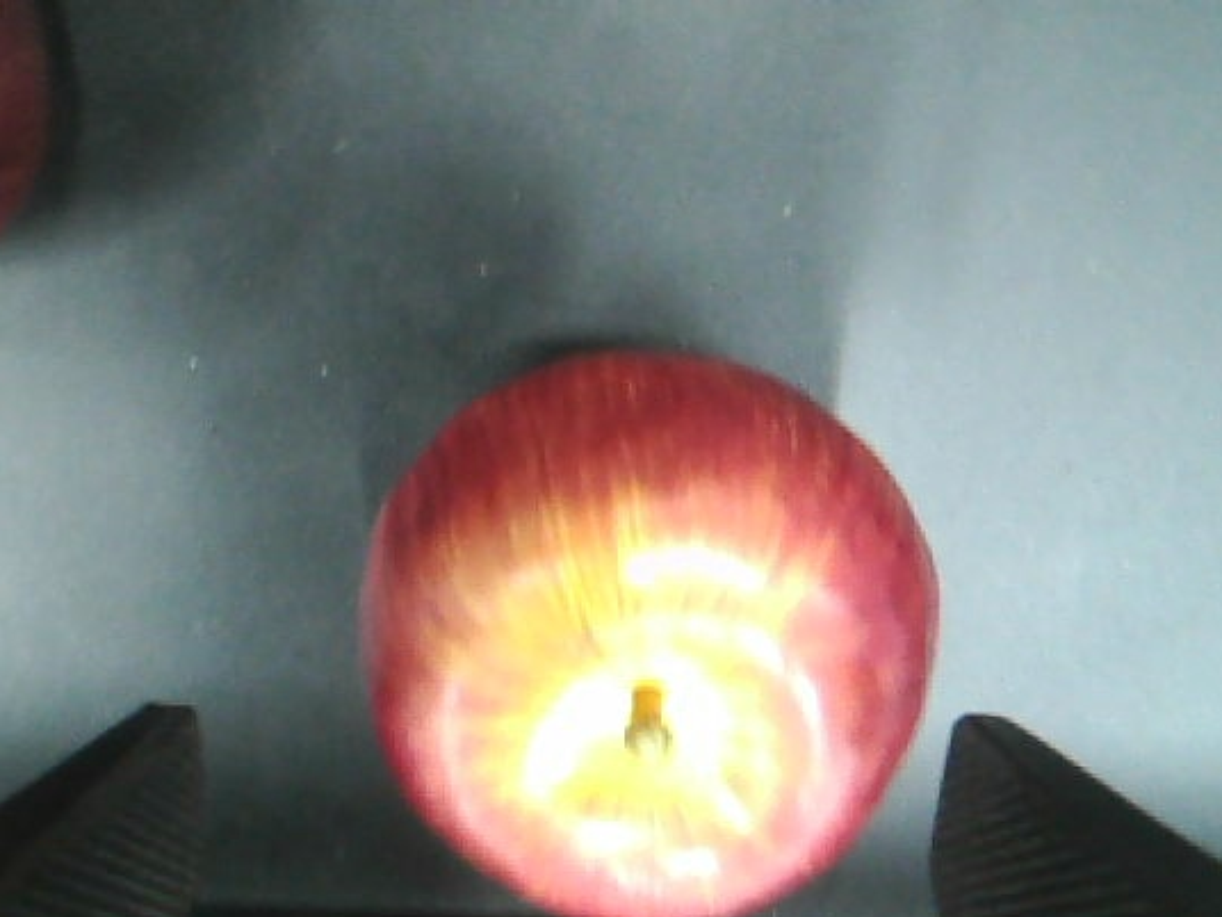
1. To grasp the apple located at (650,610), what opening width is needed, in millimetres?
around 74 millimetres
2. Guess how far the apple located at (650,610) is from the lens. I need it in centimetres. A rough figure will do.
around 13 centimetres
